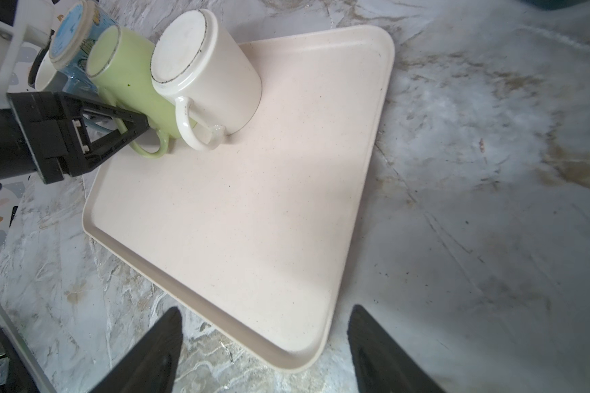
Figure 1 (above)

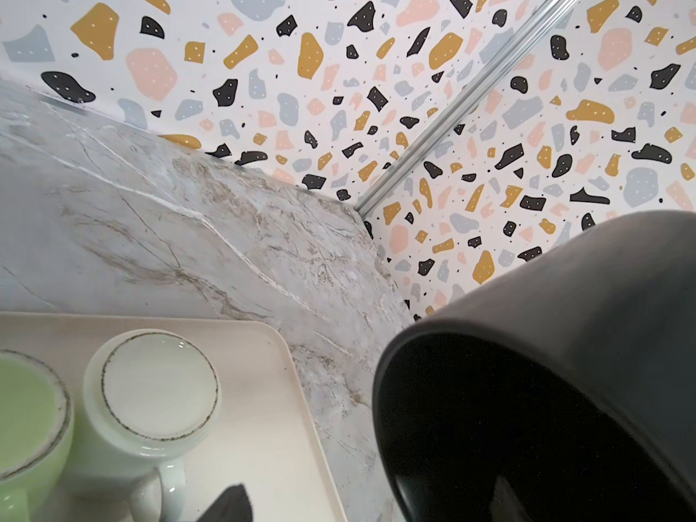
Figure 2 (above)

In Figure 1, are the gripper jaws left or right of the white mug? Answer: right
